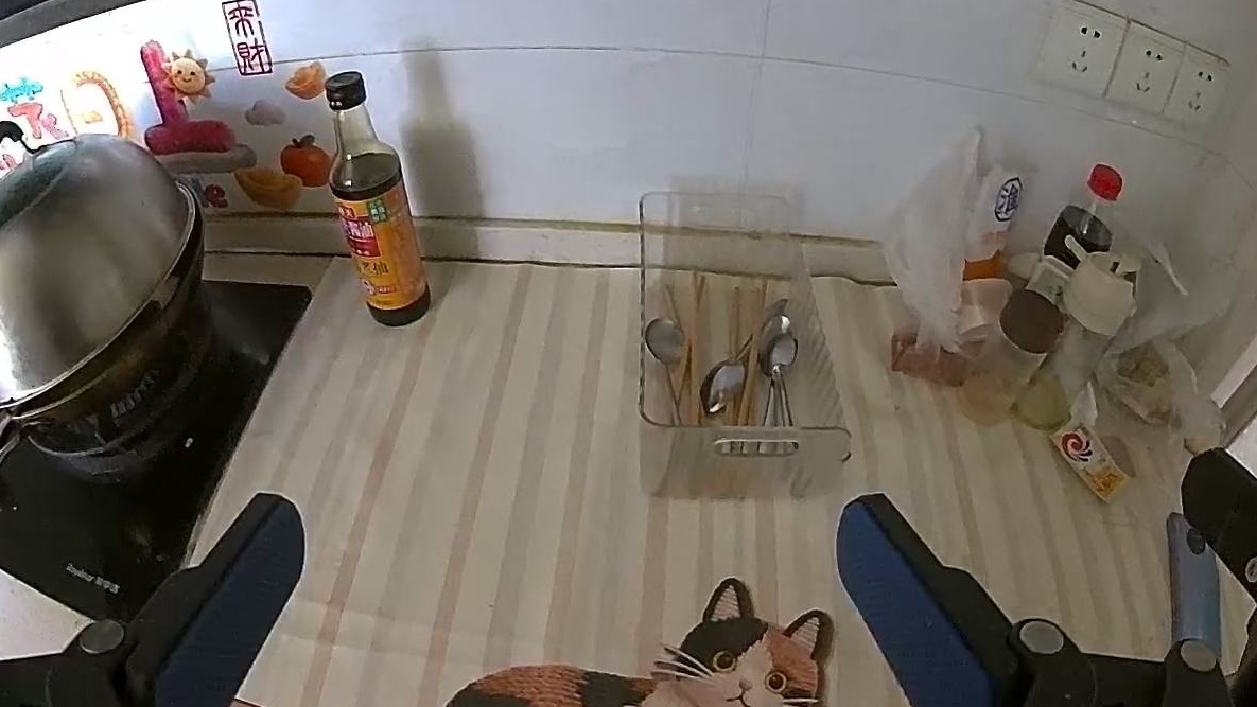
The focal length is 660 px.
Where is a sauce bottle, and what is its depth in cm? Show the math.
Location: (377, 215)
Edges: (335, 208), (405, 190)
Span in pixels = √((405 - 335)² + (208 - 190)²) = 72 px
True span ≈ 6.2 cm
Depth = focal length · true span / span in pixels = 660 · 6.2 / 72 = 56.8 cm
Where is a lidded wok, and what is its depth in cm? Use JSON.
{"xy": [74, 289], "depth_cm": 39.6}
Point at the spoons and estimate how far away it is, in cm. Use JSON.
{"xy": [784, 351], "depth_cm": 56.4}
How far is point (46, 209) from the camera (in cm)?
38.5
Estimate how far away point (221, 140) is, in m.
0.619
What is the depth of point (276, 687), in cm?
37.4
